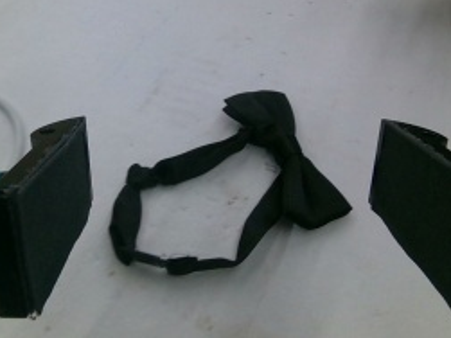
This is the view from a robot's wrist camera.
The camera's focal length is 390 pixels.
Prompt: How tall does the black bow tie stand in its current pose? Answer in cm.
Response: 2

